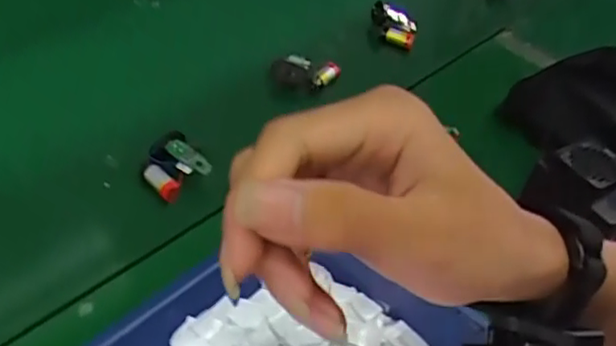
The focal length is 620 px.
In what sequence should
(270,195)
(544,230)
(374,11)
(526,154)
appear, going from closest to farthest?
(270,195), (544,230), (526,154), (374,11)

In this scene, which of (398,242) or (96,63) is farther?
(96,63)

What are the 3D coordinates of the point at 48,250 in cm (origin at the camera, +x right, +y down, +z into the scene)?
(-29.4, 8.8, 70.4)

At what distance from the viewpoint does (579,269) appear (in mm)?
244

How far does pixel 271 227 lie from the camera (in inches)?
6.75

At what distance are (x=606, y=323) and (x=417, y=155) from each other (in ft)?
0.572

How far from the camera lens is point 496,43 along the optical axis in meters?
0.734

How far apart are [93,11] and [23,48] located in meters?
0.096

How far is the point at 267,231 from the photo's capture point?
17.3cm

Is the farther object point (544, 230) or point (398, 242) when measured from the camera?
point (544, 230)

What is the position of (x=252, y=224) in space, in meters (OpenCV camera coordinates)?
(-0.015, 0.014, 0.171)

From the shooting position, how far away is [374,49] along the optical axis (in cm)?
67.6

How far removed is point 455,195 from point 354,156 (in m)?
0.035

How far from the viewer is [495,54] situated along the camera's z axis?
0.716 m

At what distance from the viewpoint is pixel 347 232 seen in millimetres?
178

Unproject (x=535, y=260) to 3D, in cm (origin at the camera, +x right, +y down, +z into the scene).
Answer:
(8.3, 3.2, 22.6)

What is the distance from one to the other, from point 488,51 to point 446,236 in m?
0.580

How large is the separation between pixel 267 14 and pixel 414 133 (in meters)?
0.564

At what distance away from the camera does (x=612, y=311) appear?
0.303m

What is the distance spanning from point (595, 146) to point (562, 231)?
11.46 inches

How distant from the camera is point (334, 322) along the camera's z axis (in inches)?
7.84

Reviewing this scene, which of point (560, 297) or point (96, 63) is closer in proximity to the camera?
point (560, 297)

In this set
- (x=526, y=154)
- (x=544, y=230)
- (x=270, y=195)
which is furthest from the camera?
(x=526, y=154)
